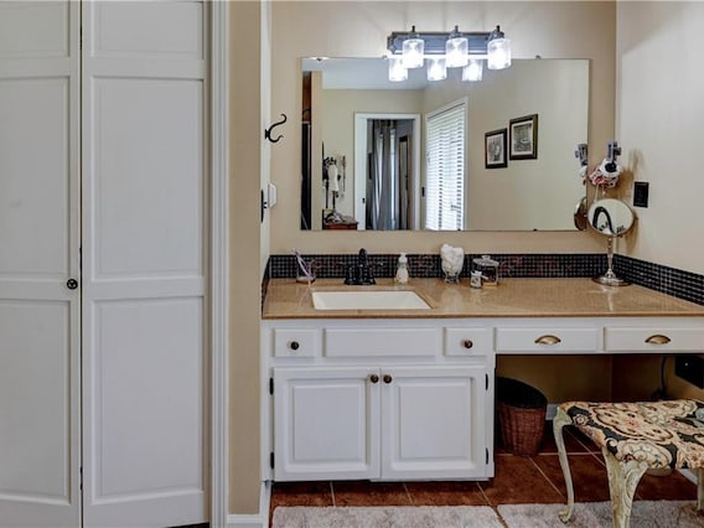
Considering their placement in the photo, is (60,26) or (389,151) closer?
(60,26)

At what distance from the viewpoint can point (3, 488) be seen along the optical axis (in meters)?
2.21

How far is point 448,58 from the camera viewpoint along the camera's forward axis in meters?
3.15

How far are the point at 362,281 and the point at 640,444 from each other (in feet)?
4.86

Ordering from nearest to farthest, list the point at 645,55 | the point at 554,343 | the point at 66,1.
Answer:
the point at 66,1
the point at 554,343
the point at 645,55

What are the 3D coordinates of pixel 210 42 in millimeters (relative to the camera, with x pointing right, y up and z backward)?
(-463, 722, -2116)

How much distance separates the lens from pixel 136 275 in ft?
7.02

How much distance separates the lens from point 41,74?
2.08m

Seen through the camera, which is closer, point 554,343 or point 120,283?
point 120,283

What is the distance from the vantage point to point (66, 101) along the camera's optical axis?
2.08 metres

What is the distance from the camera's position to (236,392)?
7.33ft

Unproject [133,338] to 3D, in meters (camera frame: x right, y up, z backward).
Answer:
(-0.73, -0.25, -2.16)

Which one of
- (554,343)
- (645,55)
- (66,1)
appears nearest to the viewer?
(66,1)

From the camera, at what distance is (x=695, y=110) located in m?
2.59

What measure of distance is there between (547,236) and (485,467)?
1316 millimetres

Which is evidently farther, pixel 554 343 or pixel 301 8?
pixel 301 8

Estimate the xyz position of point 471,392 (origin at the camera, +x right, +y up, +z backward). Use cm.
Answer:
(46, -50, -251)

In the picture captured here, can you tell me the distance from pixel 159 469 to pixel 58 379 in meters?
0.45

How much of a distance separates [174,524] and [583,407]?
58.8 inches

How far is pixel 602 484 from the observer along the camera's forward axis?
271 centimetres

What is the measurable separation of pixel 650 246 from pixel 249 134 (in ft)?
6.37

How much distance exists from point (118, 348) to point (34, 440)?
0.43m

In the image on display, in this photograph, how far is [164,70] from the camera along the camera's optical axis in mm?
2099
